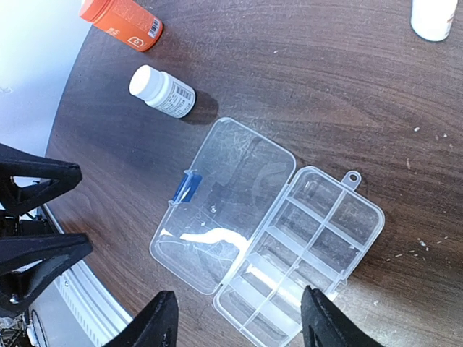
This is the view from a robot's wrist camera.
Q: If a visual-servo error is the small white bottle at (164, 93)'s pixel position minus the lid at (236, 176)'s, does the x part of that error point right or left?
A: left
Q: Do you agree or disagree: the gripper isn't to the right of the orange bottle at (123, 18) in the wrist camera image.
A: disagree
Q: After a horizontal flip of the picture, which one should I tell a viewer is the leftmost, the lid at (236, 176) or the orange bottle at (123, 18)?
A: the lid
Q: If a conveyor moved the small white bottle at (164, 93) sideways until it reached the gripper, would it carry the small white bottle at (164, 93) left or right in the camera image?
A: right
